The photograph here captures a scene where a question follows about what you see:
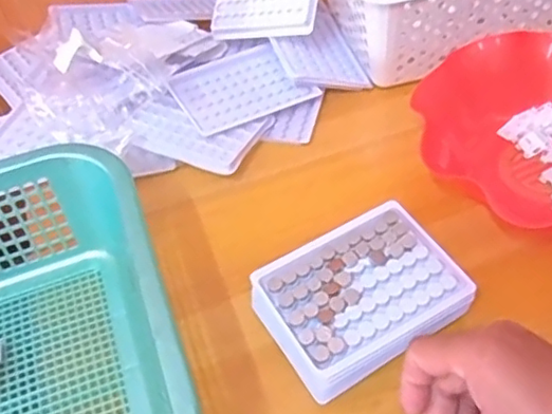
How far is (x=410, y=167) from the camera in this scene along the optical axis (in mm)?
564

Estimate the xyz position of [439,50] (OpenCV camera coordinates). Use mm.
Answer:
(163, -156, 627)

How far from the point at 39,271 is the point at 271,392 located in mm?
222

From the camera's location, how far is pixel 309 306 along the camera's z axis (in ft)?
1.461

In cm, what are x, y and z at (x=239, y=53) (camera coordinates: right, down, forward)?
(-3.9, -16.5, 67.7)

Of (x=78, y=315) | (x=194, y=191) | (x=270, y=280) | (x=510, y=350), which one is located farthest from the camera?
(x=194, y=191)

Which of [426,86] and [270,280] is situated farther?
[426,86]

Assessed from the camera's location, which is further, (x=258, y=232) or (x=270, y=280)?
(x=258, y=232)

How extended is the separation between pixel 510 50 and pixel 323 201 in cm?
22.7

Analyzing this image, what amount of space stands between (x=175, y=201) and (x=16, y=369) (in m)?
0.188

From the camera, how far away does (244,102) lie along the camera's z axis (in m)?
0.621

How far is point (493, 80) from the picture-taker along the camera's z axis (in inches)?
23.07

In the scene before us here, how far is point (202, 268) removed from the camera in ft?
1.732

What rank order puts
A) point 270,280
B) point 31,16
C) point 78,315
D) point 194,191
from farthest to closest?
1. point 31,16
2. point 194,191
3. point 78,315
4. point 270,280

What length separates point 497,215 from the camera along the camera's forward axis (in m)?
0.517

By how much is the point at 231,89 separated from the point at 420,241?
26.4cm

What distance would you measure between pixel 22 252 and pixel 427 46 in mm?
421

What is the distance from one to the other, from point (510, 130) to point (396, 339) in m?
0.261

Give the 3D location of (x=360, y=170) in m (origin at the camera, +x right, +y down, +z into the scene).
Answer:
(0.076, -0.033, 0.576)

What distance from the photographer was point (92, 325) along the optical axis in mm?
500

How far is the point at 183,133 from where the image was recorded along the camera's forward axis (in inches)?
23.37

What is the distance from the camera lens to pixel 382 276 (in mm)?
461

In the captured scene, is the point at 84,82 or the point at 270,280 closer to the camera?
the point at 270,280
